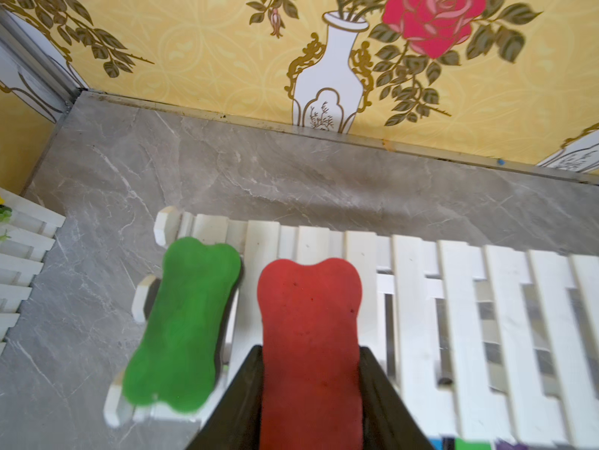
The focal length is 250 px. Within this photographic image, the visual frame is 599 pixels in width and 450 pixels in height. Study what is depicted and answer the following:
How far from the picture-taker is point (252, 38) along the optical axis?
38.4 centimetres

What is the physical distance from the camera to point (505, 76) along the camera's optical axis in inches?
15.03

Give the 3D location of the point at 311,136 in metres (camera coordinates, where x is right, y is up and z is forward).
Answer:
(0.026, 0.175, 0.522)

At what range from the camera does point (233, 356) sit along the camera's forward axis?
0.139 meters

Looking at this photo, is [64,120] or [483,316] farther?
[64,120]

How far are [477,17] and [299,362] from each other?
447mm

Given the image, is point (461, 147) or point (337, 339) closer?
point (337, 339)

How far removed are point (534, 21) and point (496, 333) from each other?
397 millimetres

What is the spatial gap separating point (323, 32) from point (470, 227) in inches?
16.45

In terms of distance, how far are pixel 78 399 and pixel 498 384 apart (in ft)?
1.639

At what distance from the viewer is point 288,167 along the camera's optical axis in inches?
19.45

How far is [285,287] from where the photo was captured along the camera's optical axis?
0.090 m

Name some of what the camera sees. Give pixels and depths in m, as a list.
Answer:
- green eraser [186, 327]: 0.122 m
- red eraser [309, 311]: 0.087 m

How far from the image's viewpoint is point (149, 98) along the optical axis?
535 mm

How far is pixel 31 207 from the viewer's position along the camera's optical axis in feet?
1.243

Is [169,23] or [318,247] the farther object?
[169,23]

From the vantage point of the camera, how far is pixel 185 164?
0.482 metres

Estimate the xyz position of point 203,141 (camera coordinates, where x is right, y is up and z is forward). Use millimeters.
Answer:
(-192, 156, 500)
